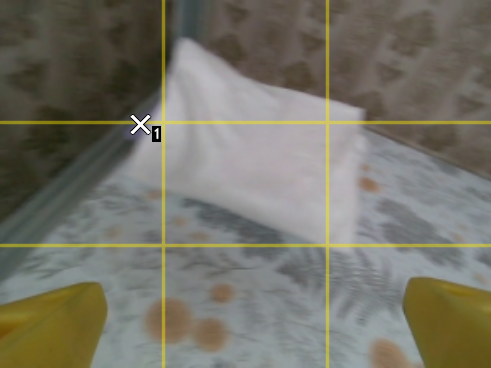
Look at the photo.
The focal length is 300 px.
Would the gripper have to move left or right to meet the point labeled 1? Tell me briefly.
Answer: The point labeled 1 lies to the gripper's left.
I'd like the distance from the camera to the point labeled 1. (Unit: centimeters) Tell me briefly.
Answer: The distance between the lens and the point labeled 1 is 38.7 cm.
